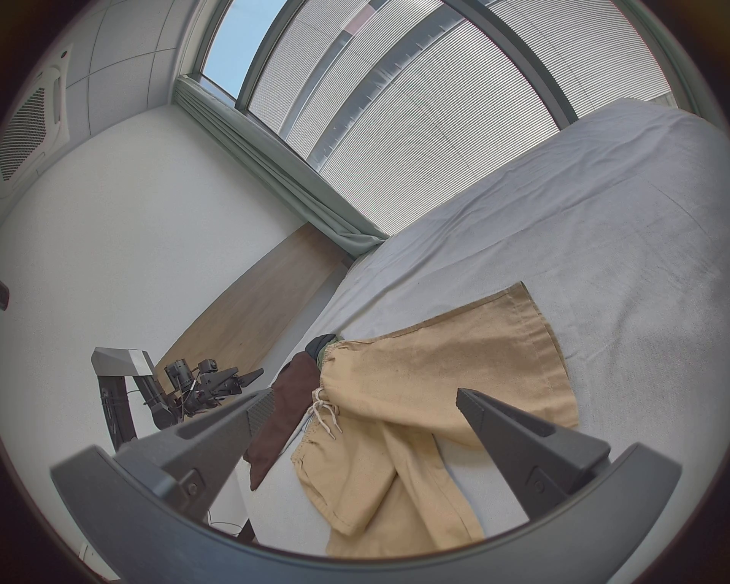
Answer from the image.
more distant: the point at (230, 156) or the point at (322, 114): The point at (230, 156)
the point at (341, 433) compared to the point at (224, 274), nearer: The point at (341, 433)
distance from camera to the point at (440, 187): 1.016 meters
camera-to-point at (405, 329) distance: 0.417 meters
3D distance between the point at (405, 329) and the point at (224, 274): 1.054 meters
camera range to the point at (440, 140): 0.847 meters
